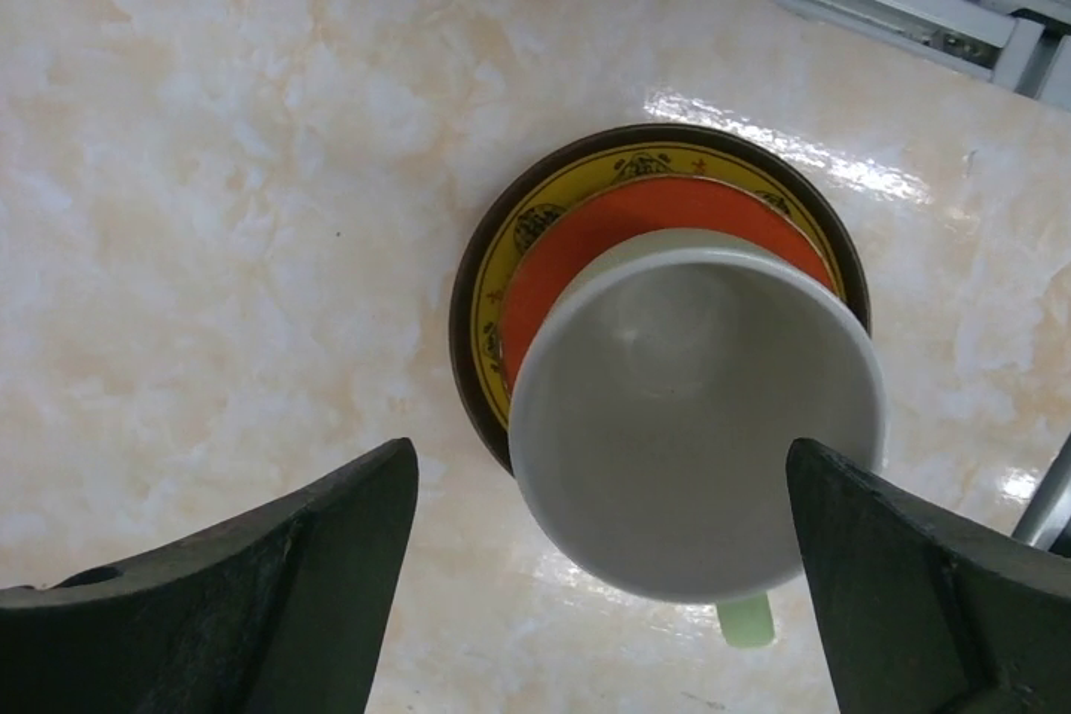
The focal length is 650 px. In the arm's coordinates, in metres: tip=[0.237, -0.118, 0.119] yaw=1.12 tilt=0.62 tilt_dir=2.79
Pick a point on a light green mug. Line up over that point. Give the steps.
Light green mug: at (647, 475)
Spot straight below the gripper: (609, 419)
Gap right in the picture ≈ 0.011 m
Gap up in the picture ≈ -0.015 m
Picture right, in the arm's axes = (cos(yaw), sin(yaw)) = (cos(1.12), sin(1.12)) = (0.436, 0.900)
Picture up, in the arm's axes = (-sin(yaw), cos(yaw)) = (-0.900, 0.436)
Move = gap right × picture right + gap up × picture up = 0.011 × (0.436, 0.900) + (-0.015) × (-0.900, 0.436) = (0.018, 0.003) m
New position = tip + move = (0.237, -0.118) + (0.018, 0.003) = (0.255, -0.115) m
Length of the move = √(0.018² + 0.003²) = 0.018 m
Lined up before the move (within 0.02 m)? 0.018 < 0.02, so yes
